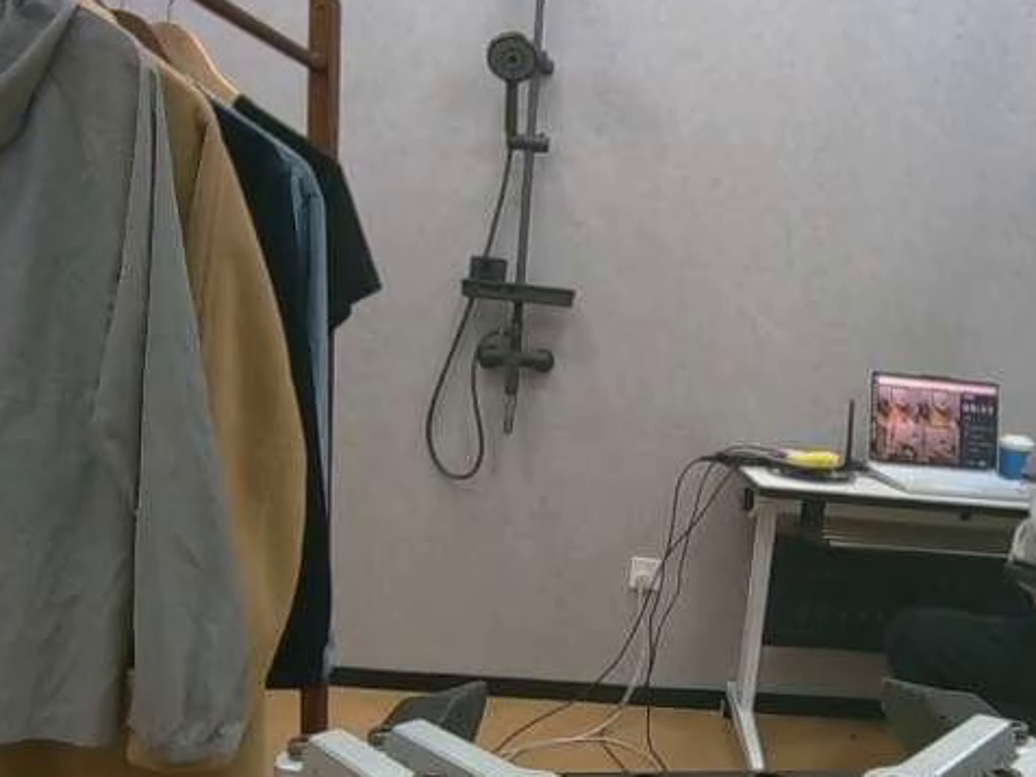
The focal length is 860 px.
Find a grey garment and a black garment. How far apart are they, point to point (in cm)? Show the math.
Grey garment: pixel (90, 565), depth ≈ 71.6 cm
Black garment: pixel (357, 283), depth ≈ 106.9 cm
Offset in the image plane ≈ 34.5 cm
Depth offset = 106.9 - 71.6 = 35.3 cm
Straight-line distance = sqrt(offset in the image plane^2 + depth offset^2) = sqrt(34.5^2 + 35.3^2) = 49.4 cm
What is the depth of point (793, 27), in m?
2.140
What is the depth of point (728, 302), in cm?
225.9
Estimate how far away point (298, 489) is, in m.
0.866
